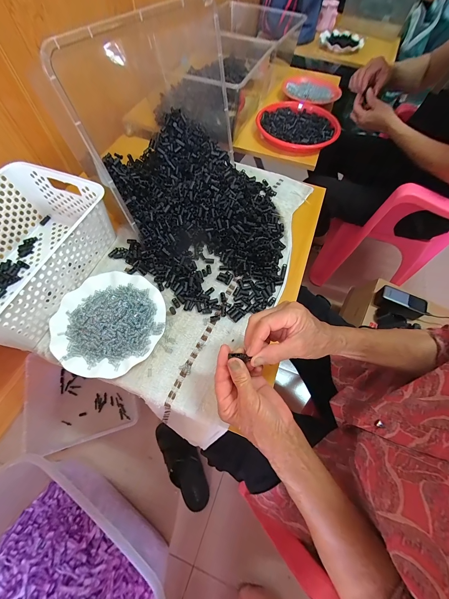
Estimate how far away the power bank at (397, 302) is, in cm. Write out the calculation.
Opposite edges: (373, 298), (427, 306)
Physical span ≈ 17.1 cm
Span in the image = √((427 − 373)² + (306 − 298)²) = 55 px
Focal length ≈ 240 px
Depth = focal length × physical span / span in the image = 240 × 17.1 / 55 = 74.6 cm
